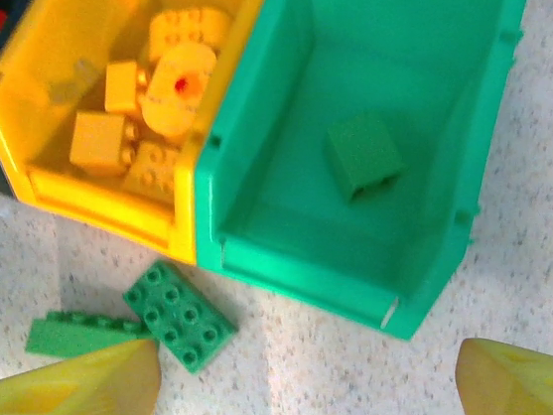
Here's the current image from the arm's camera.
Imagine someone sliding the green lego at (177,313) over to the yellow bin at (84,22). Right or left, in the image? Left
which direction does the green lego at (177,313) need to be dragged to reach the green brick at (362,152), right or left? Right
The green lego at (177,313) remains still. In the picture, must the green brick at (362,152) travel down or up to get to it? Down
